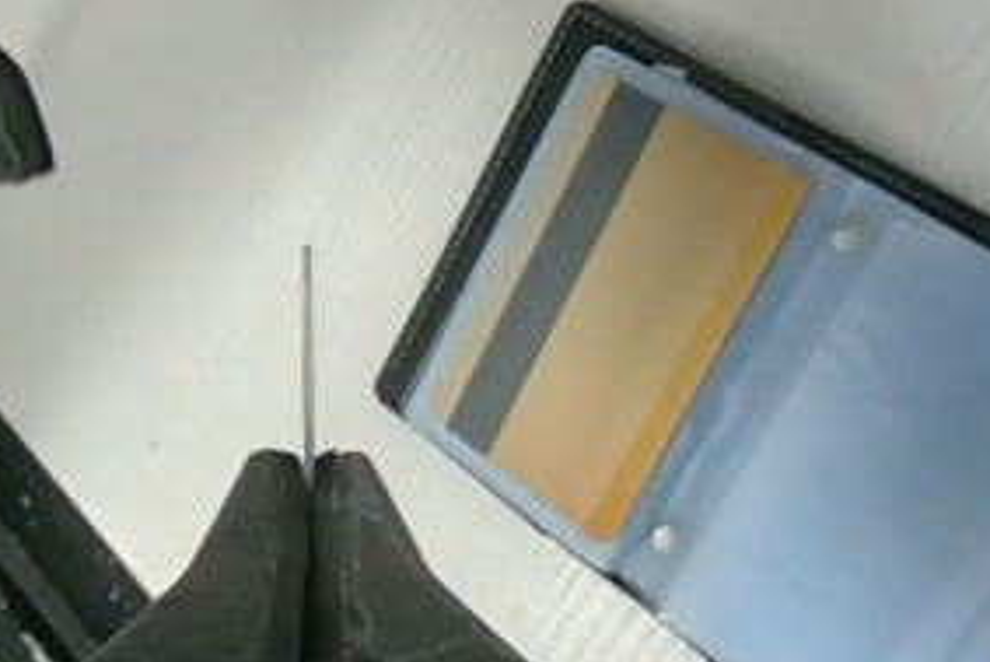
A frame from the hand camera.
How much length does the tan-orange credit card near (624, 274) have, in inches? Roughly is fine.
Answer:
About 3 inches.
What's the camera's distance to the tan-orange credit card near (624, 274), in inches? Roughly is fine.
Answer:
About 12 inches.
